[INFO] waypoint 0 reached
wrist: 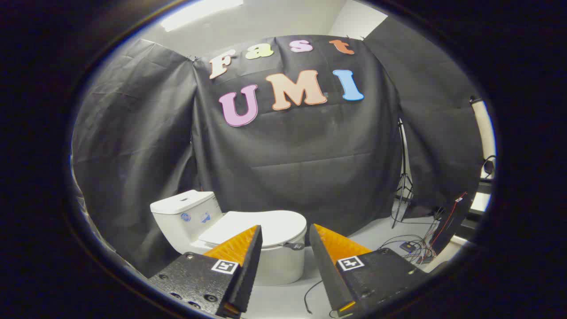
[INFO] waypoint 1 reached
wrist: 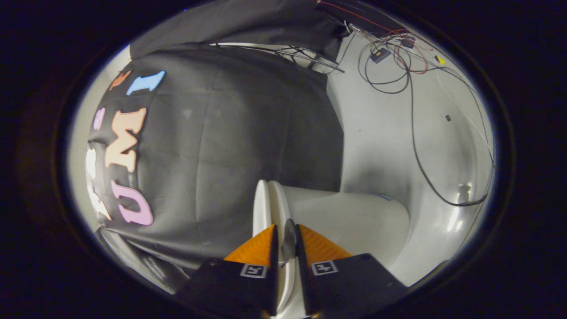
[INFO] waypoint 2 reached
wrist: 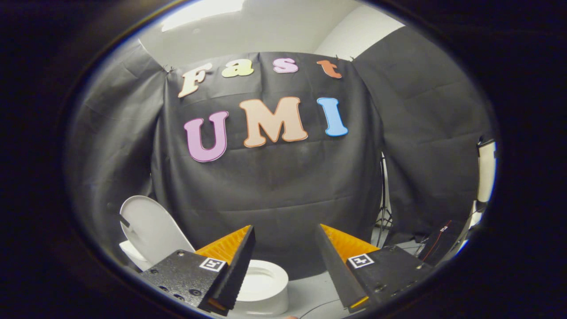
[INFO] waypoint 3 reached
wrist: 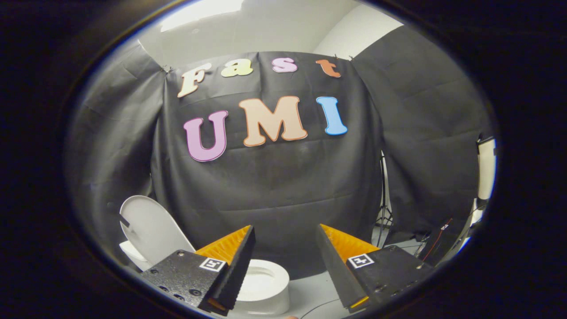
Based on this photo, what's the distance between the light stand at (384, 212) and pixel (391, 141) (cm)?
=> 67.4
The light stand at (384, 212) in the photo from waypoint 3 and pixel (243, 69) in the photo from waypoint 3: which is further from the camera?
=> light stand at (384, 212) in the photo from waypoint 3
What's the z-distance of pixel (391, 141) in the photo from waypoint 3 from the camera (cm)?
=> 80.7
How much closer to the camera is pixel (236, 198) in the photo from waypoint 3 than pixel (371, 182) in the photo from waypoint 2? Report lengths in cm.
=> 15.0
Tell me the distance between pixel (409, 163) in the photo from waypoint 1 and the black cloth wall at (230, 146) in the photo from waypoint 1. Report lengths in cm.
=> 60.2
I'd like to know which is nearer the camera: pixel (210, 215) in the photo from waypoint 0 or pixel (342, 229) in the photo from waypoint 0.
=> pixel (210, 215) in the photo from waypoint 0
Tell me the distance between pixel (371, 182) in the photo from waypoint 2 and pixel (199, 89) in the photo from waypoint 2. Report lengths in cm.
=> 141.3
